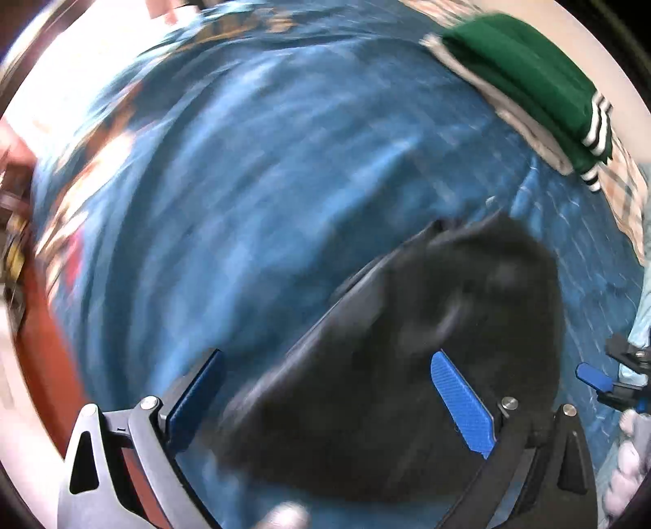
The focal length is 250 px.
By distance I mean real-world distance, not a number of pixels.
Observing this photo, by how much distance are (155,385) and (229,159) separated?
0.694 ft

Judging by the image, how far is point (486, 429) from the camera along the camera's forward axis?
0.054m

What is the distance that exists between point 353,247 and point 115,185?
0.833 feet

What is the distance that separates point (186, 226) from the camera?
0.193 m

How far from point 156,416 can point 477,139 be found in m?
0.389

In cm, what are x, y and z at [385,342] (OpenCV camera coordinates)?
(4.6, 5.2, 17.6)

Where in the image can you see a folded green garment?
(525,77)

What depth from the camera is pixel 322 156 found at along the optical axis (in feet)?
0.712

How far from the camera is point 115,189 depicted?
184 millimetres

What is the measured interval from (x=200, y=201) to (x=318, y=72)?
21.5cm

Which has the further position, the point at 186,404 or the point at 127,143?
the point at 127,143

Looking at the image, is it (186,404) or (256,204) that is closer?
(186,404)

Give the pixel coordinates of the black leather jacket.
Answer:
(427,358)

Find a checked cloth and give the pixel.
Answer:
[627, 195]

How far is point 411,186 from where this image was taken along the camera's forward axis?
0.727 feet

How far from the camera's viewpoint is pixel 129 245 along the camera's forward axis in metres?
0.176

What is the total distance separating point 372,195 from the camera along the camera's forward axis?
0.705ft

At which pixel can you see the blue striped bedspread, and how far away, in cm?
(243,203), 20.3 cm

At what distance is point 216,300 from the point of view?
18.6 cm

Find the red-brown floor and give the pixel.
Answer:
(44, 358)

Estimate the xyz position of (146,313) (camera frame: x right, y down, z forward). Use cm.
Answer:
(-15.1, 3.5, 17.6)
